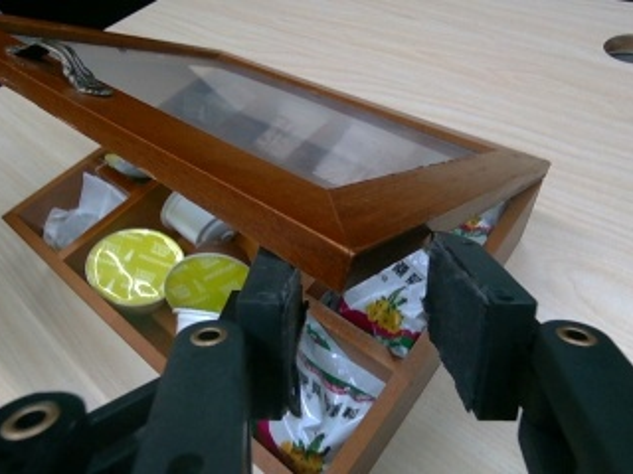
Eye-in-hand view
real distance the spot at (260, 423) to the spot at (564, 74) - 368 mm
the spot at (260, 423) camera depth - 189 mm
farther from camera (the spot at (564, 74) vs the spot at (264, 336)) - the spot at (564, 74)
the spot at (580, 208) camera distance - 273 mm
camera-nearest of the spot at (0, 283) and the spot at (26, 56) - the spot at (26, 56)
